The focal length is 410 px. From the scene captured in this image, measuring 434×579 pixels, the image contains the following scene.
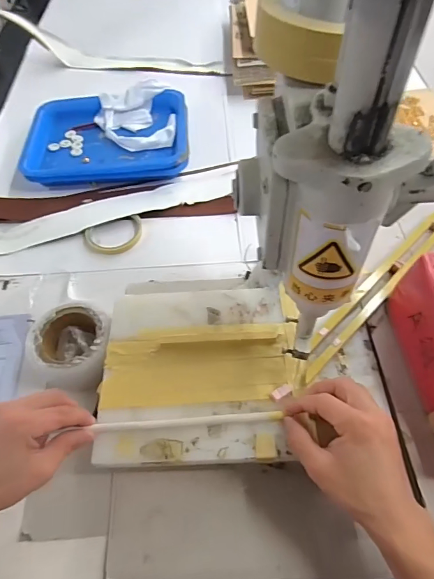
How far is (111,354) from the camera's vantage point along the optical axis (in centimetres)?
45.8

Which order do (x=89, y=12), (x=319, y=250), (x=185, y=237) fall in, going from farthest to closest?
(x=89, y=12), (x=185, y=237), (x=319, y=250)

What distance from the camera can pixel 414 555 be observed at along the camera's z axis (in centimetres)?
31.5

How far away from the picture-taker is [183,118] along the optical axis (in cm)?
73.0

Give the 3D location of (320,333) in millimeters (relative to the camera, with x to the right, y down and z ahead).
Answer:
(115, 49, 454)

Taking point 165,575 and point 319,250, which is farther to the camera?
point 165,575

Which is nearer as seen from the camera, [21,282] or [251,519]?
[251,519]

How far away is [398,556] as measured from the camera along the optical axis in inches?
12.49

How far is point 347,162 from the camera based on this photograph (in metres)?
0.22

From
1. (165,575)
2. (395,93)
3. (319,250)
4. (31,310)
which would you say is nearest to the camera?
(395,93)

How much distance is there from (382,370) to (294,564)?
211mm

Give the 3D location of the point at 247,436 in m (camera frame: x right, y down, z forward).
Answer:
(0.030, 0.146, 0.405)

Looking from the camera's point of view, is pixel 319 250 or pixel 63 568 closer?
pixel 319 250

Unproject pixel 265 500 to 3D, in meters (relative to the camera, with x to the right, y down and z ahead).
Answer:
(0.051, 0.220, 0.426)

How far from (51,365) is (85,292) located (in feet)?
0.45

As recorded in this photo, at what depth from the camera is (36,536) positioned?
0.41 m

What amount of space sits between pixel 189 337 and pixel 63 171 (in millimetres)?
420

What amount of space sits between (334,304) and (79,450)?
0.32m

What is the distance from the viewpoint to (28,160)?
69.2cm

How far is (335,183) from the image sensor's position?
0.22 m

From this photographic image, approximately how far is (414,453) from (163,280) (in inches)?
14.86

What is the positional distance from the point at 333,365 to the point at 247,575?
0.22 metres

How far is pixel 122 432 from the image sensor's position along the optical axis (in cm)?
40.8
